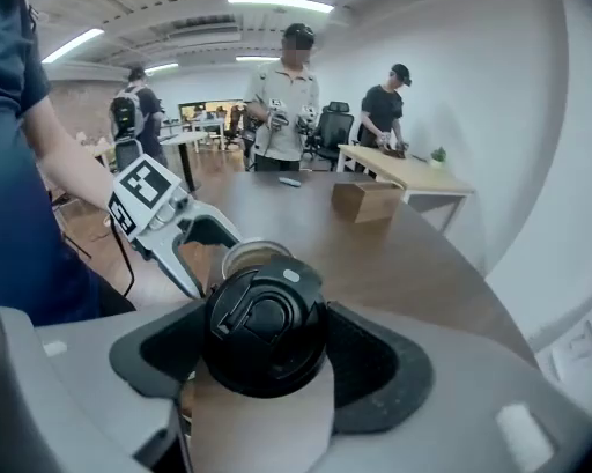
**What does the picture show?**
A gripper holds an object with a round black lid over a dark table, with people standing in the room beyond.

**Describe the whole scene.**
In a bright indoor workspace, a gripper in the foreground holds something with a round black lid, while another marked gripper reaches in from the left. A brown box sits on the dark table. Three people stand in the background, one at a light wooden table with a small green plant on it.

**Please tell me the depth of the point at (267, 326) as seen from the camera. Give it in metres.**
0.10 meters

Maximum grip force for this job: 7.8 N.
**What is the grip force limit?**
7.8 N

